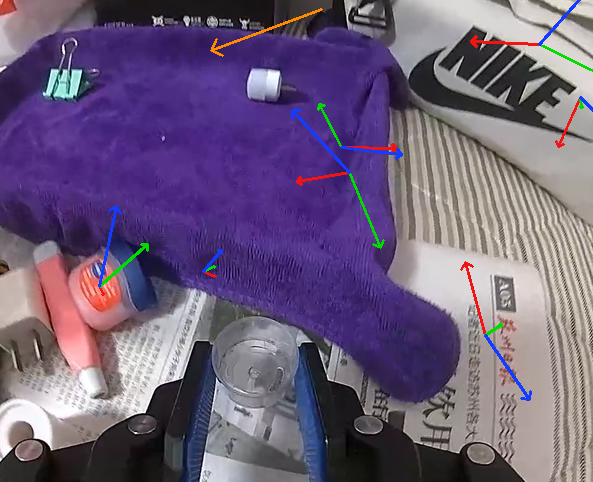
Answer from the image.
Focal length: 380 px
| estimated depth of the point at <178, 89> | 10 inches. |
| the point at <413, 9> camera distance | 9 inches. |
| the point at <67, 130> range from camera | 9 inches. |
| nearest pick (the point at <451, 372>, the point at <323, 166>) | The point at <451, 372>. |
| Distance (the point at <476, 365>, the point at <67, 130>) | 12 inches. |
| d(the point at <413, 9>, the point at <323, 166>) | 5 inches. |
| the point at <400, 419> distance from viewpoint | 5 inches. |
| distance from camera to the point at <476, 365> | 6 inches. |
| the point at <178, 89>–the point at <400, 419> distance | 11 inches. |
